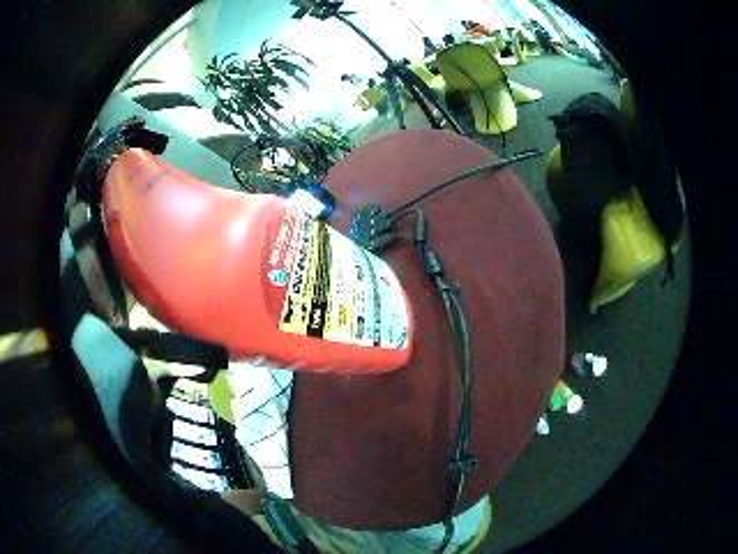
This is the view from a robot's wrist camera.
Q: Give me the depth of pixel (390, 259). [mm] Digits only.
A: 188
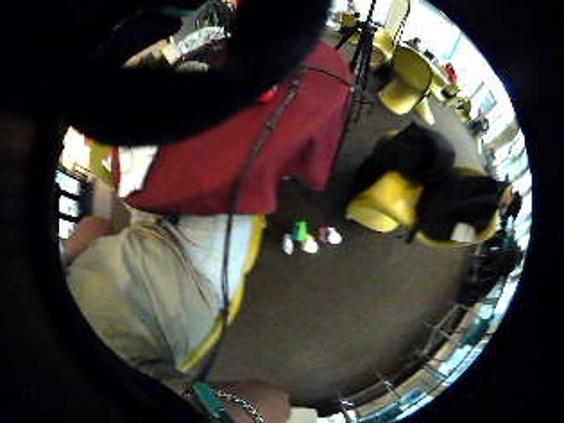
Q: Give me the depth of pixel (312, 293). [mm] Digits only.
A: 896
